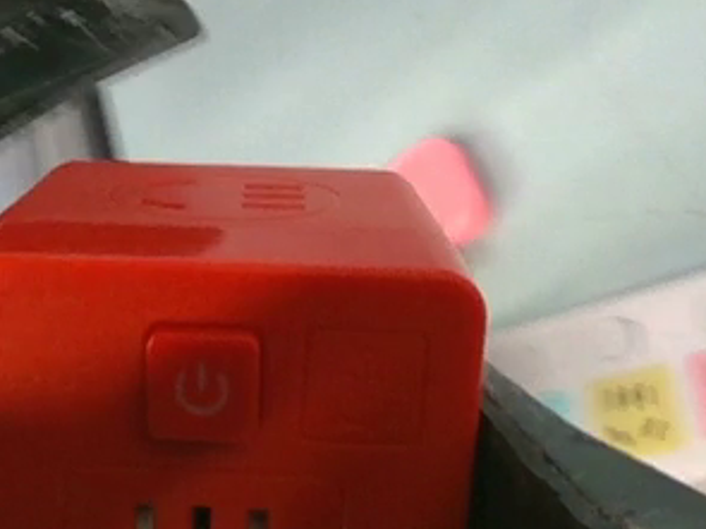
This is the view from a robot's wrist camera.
Estimate the distance that separates the spot at pixel x=209, y=508 and the spot at pixel x=633, y=506. I need it in inches.
Answer:
1.7 inches
How far is the spot at pixel x=305, y=477 away from the spot at pixel x=34, y=467, in inches?
Answer:
1.1 inches
With the spot at pixel x=238, y=372 as zero, what's the depth of the spot at pixel x=125, y=51, in inches?
Answer:
5.9 inches
What's the depth of the spot at pixel x=209, y=508 in this frame, in inches?
Answer:
4.3 inches
How far back from the lens is the spot at pixel x=625, y=302, in inches?
Answer:
17.3 inches
Camera distance of the spot at pixel x=633, y=506, in inches?
Answer:
3.6 inches
depth from camera for the spot at pixel x=305, y=477
I need it in inches.
Answer:
4.3 inches
